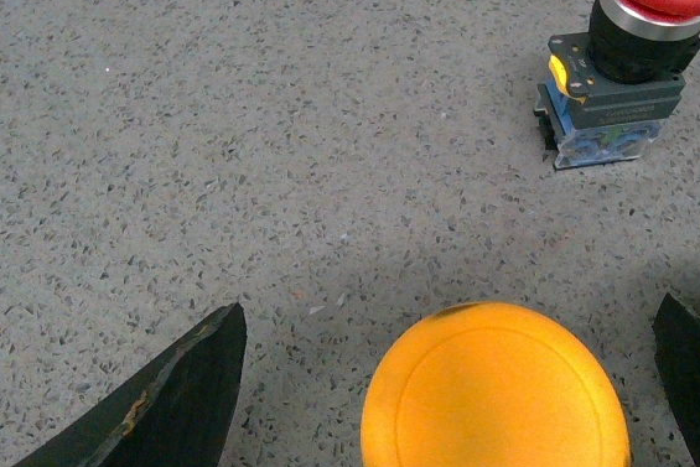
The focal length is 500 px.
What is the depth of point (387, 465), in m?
0.072
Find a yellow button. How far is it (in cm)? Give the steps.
Pixel: (491, 408)
Opposite edges: (366, 401), (618, 401)
Span in the image = 618 - 366 = 252 px
True span ~ 3.9 cm
Depth = focal length * true span / span in the image = 500 * 3.9 / 252 = 7.7 cm
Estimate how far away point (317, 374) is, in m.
0.142
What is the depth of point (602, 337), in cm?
14.7
